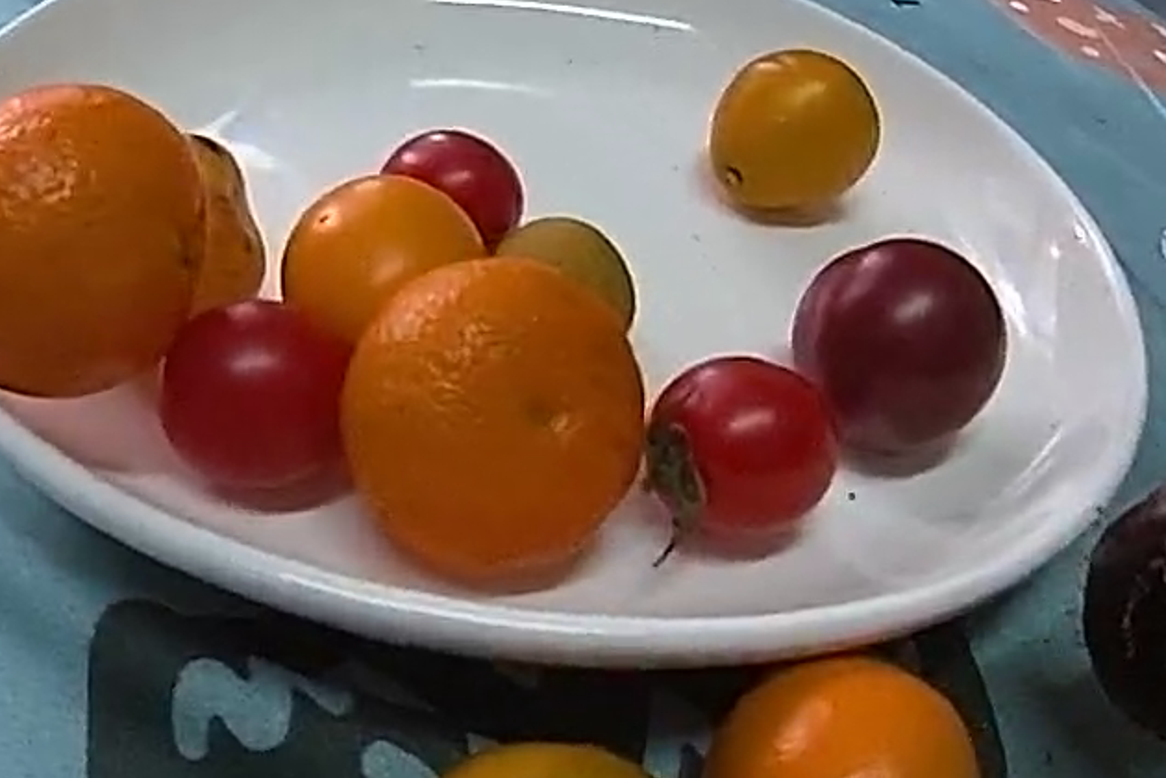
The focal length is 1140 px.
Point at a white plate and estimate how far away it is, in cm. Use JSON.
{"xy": [317, 41], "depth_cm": 27.6}
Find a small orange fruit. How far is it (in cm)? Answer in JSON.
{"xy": [491, 391], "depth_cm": 14.9}
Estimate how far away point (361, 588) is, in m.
0.14
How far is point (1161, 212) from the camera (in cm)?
28.9
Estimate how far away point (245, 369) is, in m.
0.16
